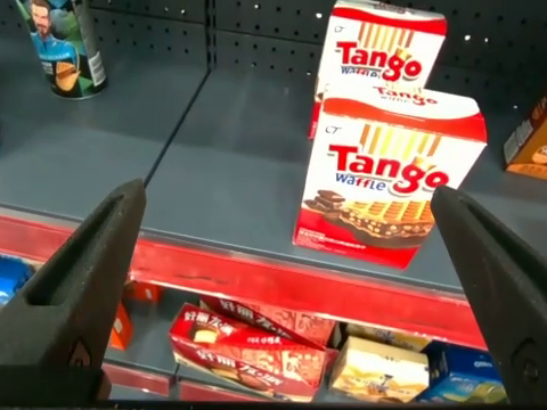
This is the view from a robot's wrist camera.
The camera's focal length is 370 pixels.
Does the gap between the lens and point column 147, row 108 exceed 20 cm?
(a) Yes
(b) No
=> (a)
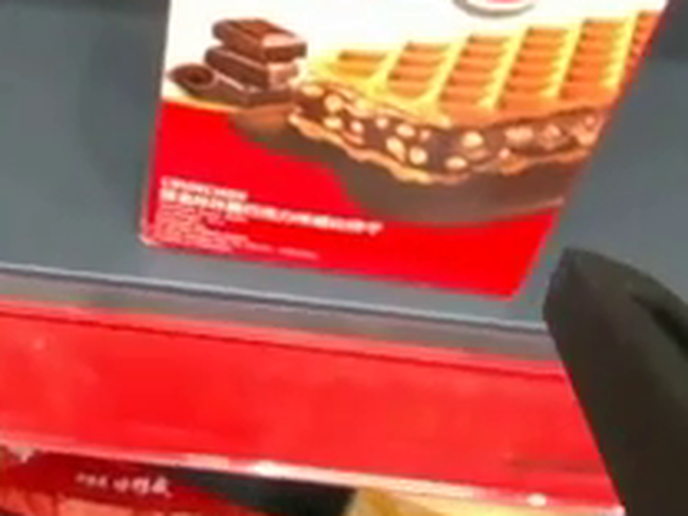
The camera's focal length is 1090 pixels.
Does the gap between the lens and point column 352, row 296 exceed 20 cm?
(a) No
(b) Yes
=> (b)
